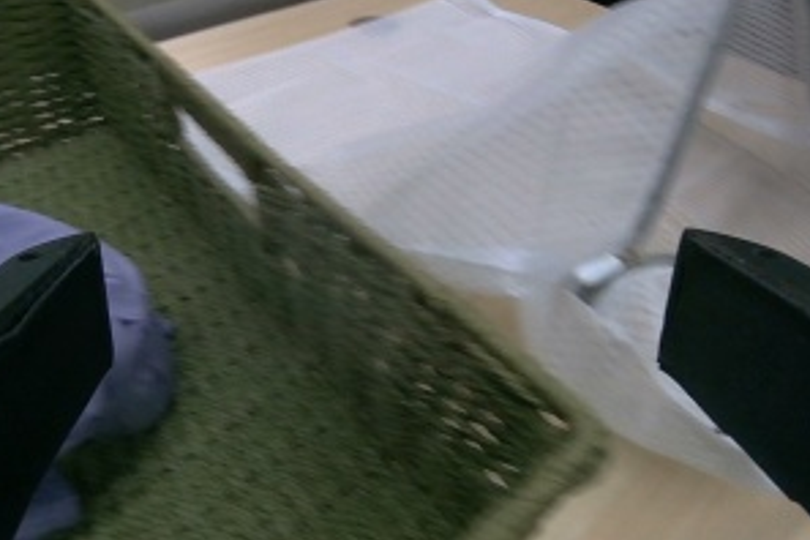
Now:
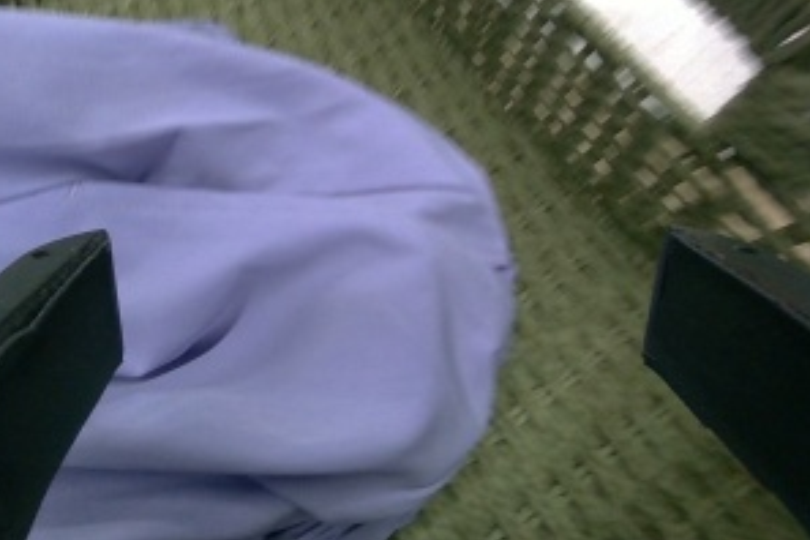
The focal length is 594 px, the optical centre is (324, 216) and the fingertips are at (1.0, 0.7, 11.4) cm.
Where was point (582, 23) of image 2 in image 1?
[210, 181]
